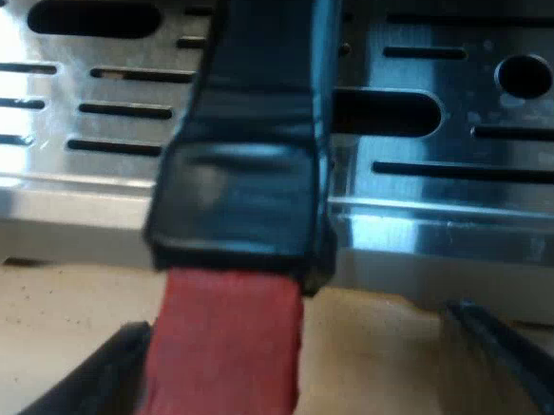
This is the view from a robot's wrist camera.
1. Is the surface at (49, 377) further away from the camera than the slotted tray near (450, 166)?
Yep
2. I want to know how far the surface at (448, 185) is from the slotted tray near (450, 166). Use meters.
Somewhere around 0.007 m.
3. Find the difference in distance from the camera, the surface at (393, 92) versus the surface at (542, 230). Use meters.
That's about 0.030 m.
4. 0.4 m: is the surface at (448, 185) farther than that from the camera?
Nope
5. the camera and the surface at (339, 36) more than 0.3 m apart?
Nope
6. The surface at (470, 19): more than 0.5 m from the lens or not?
Nope
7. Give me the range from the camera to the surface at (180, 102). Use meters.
Roughly 0.221 m from the viewpoint.
